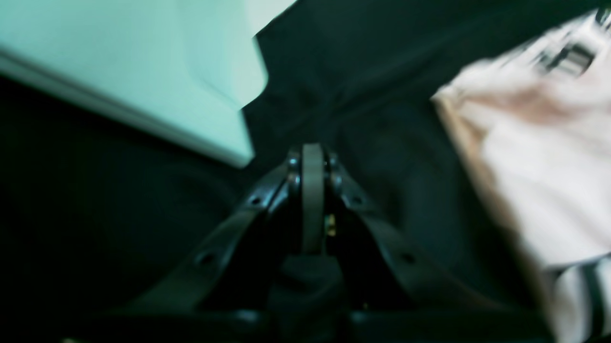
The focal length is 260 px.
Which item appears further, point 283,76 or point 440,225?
point 283,76

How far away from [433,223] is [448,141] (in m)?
0.075

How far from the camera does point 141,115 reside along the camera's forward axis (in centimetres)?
25.2

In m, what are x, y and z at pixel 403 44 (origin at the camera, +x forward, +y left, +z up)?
(0.289, -0.104, 0.146)

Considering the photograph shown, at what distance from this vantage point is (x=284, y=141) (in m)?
0.342

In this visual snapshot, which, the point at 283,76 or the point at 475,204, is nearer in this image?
the point at 475,204

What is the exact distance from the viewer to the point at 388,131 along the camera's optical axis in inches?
10.54

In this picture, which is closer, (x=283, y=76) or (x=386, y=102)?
(x=386, y=102)

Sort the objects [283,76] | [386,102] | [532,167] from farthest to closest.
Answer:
[283,76], [386,102], [532,167]

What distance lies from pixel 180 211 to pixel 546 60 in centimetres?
38.9

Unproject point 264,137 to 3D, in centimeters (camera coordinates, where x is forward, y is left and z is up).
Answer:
(36.5, 6.4, 5.1)

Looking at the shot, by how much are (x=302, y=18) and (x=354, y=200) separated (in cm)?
39.3

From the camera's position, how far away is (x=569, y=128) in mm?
188

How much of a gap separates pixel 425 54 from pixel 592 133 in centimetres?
15.5

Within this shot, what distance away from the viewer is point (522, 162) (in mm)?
197

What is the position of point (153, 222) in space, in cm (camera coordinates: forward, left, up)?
(29.6, 17.9, -5.6)

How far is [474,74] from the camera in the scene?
23.4 cm

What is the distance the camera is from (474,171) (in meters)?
0.215

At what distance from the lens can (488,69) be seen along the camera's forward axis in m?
0.230

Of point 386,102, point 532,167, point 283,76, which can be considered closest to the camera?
point 532,167

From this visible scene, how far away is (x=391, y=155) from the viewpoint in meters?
0.259

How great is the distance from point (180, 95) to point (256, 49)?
0.601 feet

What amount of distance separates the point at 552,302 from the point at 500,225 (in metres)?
0.056
